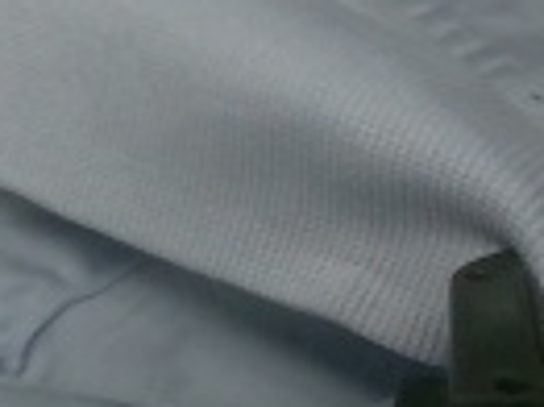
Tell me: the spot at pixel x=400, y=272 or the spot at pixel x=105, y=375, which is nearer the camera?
spot at pixel x=400, y=272
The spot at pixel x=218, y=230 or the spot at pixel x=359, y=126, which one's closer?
spot at pixel x=359, y=126
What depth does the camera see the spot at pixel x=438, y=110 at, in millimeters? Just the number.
134
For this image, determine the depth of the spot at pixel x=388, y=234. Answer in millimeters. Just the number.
142
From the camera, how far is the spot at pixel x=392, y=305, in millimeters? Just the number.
142
